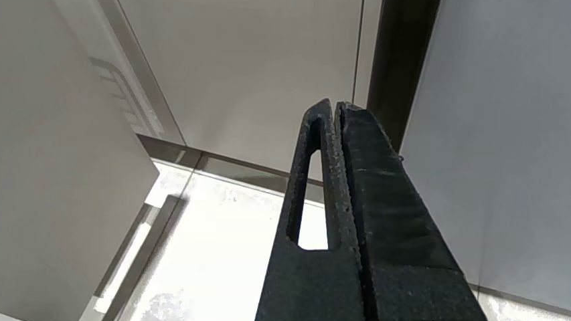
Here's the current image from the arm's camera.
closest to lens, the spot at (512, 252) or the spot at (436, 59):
the spot at (436, 59)
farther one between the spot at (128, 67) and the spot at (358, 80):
the spot at (128, 67)
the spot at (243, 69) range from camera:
47.8 cm
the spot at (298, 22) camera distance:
39.1 cm
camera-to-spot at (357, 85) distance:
42.7 cm
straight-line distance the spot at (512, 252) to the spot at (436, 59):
31.8 cm
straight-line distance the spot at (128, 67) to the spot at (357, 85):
30.6 cm
